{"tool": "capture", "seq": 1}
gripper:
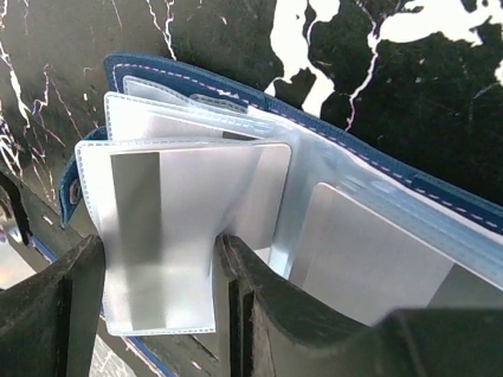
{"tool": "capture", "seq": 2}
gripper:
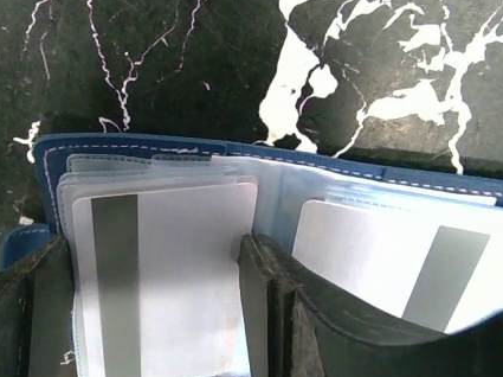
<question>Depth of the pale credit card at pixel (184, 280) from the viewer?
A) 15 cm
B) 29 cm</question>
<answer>A</answer>
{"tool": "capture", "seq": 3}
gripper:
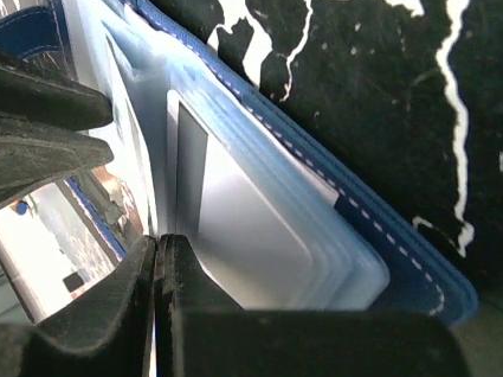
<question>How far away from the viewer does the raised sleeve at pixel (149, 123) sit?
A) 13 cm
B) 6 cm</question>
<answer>A</answer>
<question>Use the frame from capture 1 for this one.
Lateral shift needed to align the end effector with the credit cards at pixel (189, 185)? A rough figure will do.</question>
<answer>Right 1 cm</answer>
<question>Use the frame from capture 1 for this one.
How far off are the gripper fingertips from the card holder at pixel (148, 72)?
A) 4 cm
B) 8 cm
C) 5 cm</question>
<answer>C</answer>
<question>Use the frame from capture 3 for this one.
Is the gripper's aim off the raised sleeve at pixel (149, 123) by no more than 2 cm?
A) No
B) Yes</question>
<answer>A</answer>
